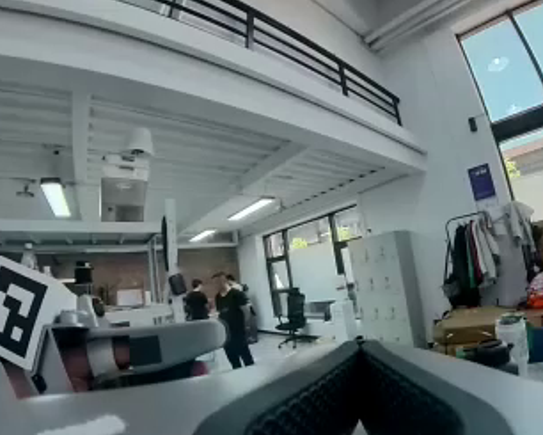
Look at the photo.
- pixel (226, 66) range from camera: 68.7 in
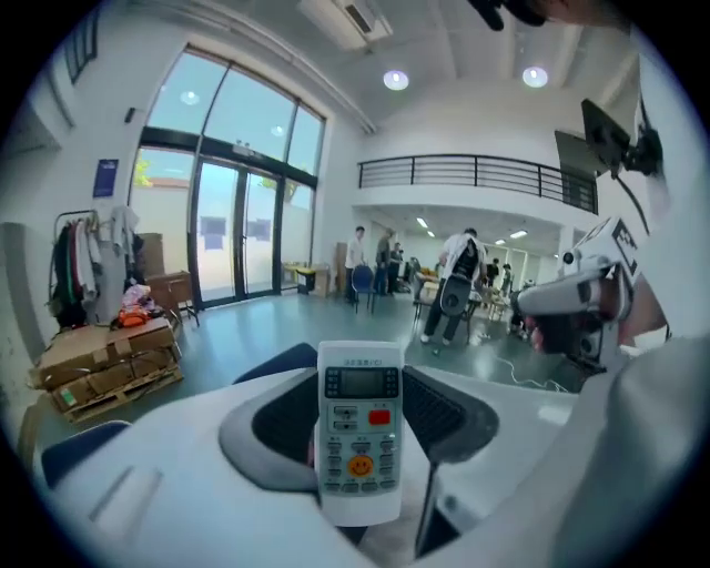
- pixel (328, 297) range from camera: 138.4 in
